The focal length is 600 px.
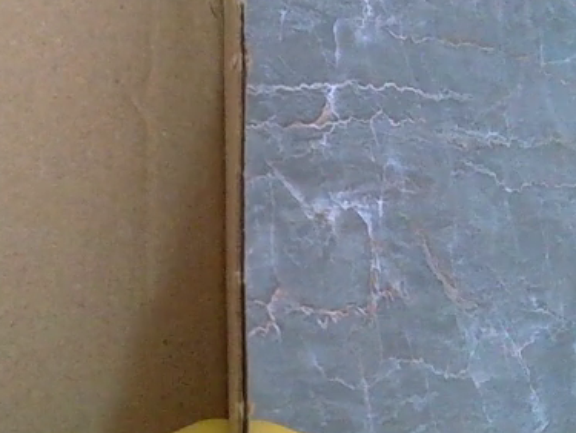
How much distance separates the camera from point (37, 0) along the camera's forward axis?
0.113 m

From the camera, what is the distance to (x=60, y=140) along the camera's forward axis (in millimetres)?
111

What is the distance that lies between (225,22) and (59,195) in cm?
5.9

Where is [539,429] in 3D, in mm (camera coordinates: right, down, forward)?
(75, 64, 185)

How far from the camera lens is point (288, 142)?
0.146m

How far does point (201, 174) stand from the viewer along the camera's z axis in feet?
0.424

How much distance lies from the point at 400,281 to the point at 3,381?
100 millimetres

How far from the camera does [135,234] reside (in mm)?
117

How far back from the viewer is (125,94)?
0.398ft

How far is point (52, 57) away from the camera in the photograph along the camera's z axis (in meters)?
0.113

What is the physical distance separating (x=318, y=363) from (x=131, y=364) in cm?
4.6

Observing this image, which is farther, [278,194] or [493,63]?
[493,63]

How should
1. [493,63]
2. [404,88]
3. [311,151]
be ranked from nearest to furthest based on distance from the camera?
[311,151]
[404,88]
[493,63]

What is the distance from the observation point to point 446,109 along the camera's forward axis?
0.187 metres

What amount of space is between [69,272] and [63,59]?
0.042 metres

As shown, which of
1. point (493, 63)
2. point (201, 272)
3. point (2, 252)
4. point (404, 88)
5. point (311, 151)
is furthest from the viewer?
point (493, 63)

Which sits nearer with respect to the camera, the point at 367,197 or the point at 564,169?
the point at 367,197

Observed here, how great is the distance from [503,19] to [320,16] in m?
0.089

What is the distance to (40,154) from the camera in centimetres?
10.8

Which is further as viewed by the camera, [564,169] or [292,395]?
[564,169]

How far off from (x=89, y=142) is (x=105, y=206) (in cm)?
1.3

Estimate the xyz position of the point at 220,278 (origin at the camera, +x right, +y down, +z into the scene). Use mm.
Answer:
(-14, 13, 127)

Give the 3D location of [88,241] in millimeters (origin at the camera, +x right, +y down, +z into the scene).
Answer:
(-38, 5, 111)
